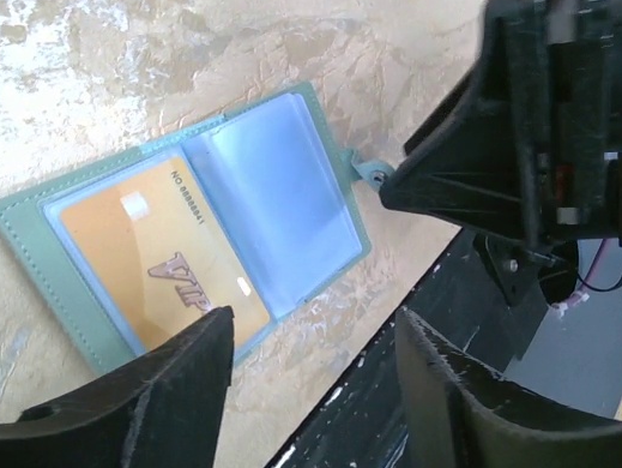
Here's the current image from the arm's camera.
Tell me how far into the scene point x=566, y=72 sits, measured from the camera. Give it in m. 0.150 meters
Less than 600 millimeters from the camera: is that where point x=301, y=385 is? Yep
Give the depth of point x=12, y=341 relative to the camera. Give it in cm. 17.1 centimeters
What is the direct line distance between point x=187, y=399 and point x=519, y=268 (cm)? 32.7 centimeters
